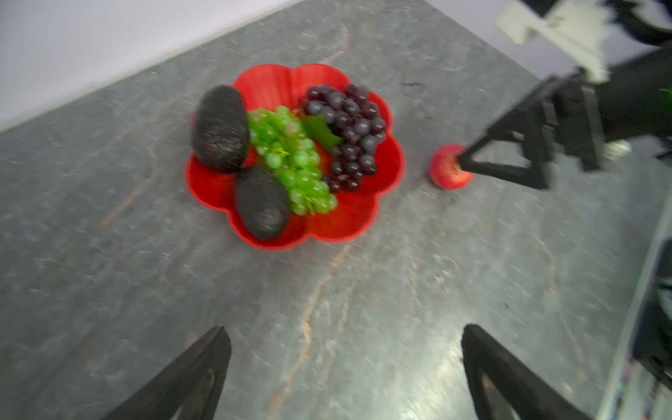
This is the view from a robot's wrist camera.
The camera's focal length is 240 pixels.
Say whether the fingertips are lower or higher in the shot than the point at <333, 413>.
In the shot, the fingertips appear higher than the point at <333, 413>.
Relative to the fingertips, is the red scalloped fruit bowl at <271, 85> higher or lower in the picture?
The red scalloped fruit bowl at <271, 85> is higher in the picture.
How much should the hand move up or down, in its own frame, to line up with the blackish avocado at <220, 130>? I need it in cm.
Shift 4.7cm up.
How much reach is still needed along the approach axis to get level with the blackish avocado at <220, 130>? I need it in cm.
About 17.8cm, forward only.
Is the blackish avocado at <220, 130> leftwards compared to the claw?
Yes
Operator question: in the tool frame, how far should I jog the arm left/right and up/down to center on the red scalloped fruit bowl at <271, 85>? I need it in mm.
The gripper should go 90mm left and 82mm up.
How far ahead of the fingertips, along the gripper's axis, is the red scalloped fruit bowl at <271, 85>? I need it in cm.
I'd say 31.1cm.
